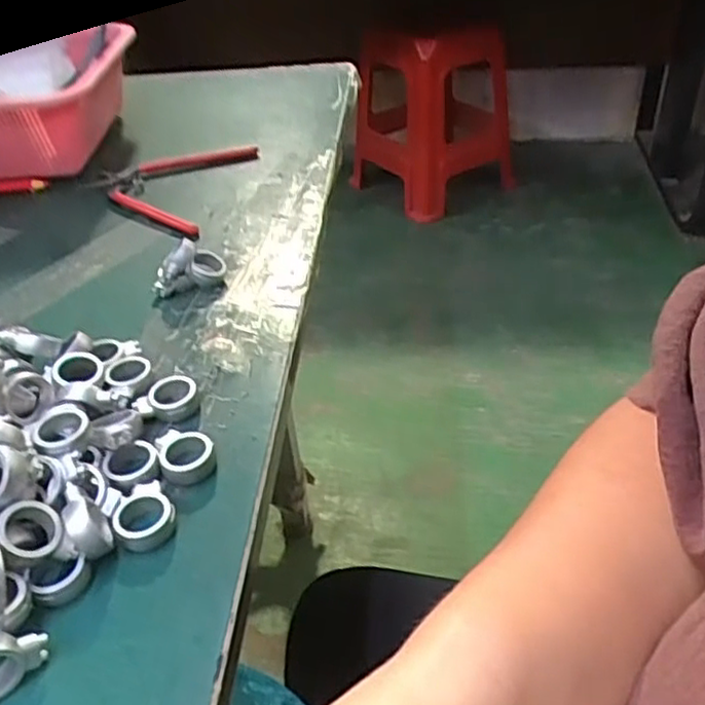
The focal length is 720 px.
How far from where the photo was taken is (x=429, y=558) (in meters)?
1.151

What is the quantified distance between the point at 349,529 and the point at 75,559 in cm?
91.8

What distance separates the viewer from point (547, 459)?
1.289 m

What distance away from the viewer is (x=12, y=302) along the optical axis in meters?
0.469

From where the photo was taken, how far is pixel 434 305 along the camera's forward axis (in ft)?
5.520

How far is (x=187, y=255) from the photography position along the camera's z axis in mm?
453

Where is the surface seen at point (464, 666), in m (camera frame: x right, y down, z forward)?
(0.030, 0.083, 0.190)

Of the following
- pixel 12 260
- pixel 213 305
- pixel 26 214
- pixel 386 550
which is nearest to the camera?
pixel 213 305

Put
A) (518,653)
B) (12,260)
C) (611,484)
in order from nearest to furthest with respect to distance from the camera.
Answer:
(518,653) → (611,484) → (12,260)

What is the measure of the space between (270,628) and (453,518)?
13.75 inches

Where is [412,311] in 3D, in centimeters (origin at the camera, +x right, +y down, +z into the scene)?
(14.0, -9.4, 166.2)

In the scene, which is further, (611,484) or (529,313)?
(529,313)

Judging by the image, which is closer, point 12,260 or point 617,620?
point 617,620

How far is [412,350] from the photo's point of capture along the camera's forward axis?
5.095 ft

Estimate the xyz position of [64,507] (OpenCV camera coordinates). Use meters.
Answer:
(-0.123, 0.066, 0.306)

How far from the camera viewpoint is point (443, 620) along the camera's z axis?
0.681 ft

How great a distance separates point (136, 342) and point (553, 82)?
1.908m

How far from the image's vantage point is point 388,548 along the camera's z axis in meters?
1.169

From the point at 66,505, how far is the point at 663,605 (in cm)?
23.5

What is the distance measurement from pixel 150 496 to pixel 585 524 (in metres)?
0.186

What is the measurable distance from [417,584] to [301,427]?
2.759 feet

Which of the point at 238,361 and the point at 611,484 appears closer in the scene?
the point at 611,484

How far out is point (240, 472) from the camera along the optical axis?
338mm
